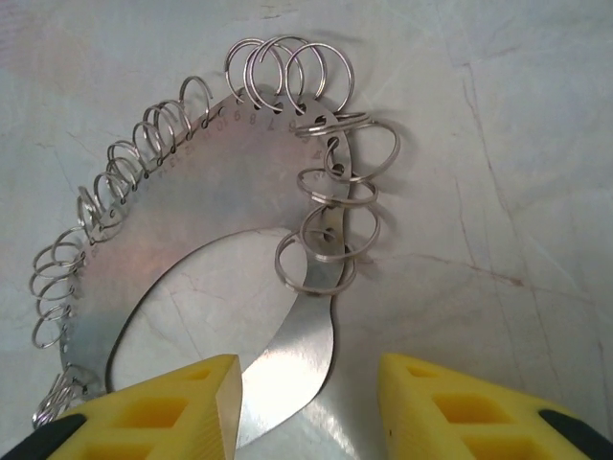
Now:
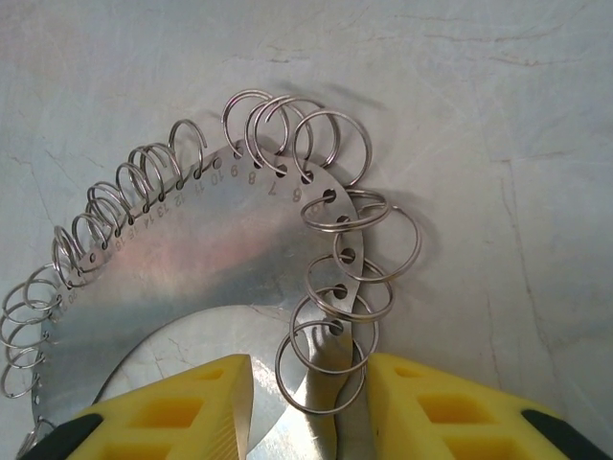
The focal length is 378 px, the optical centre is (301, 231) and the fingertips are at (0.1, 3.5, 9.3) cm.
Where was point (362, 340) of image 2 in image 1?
[353, 243]
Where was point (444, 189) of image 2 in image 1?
[416, 98]
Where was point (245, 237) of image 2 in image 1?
[248, 170]
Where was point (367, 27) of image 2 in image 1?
out of view
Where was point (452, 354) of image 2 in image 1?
[429, 233]
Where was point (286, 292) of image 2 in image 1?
[285, 212]
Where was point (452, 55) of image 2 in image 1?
out of view
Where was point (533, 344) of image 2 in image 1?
[495, 212]
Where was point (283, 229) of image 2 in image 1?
[282, 158]
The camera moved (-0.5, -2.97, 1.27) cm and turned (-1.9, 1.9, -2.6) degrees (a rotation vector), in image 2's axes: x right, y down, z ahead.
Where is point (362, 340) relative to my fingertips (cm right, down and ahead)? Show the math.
Match in image 1: (353, 243)
Lens distortion: small
With the camera's turn undone = (353, 243) rotated by (1.9, -1.9, 2.6) degrees = (340, 232)
Disparity in y = 232 - 340 = -108 px
Pixels from centre = 232 - 231 = 1 px
Depth = (focal length · move down - pixels from centre · move ahead) / disparity = (378 · (-2.97) - 1 · 1.27) / (-108) = (-1122.66 - 1.27) / (-108) = -1123.93 / (-108) = 10.4 cm
Right of the camera = (x - centre x) · depth / focal length = (362 - 301) · 10.4 / 378 = 1.7 cm
Down from the camera = (y - centre y) · depth / focal length = (340 - 231) · 10.4 / 378 = 3.0 cm
Offset = (right, down, depth) - fingertips = (1.7, 3.0, 10.4) - (0.1, 3.5, 9.3) = (1.6, -0.5, 1.1) cm
Would the fingertips close on that exact spot? maybe
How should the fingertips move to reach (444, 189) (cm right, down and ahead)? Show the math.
Match in image 1: (416, 98)
Lens distortion: small
With the camera's turn undone = (416, 98) rotated by (1.9, -1.9, 2.6) degrees = (410, 90)
Disparity in y = 90 - 189 = -99 px
Pixels from centre = 90 - 231 = -141 px
Depth = (focal length · move down - pixels from centre · move ahead) / disparity = (378 · (-2.97) - (-141) · 1.27) / (-99) = (-1122.66 - (-179.07)) / (-99) = -943.59 / (-99) = 9.5 cm
Right of the camera = (x - centre x) · depth / focal length = (444 - 301) · 9.5 / 378 = 3.6 cm
Down from the camera = (y - centre y) · depth / focal length = (189 - 231) · 9.5 / 378 = -1.1 cm
Offset = (right, down, depth) - fingertips = (3.6, -1.1, 9.5) - (0.1, 3.5, 9.3) = (3.5, -4.6, 0.2) cm
Would the fingertips close on that exact spot? no
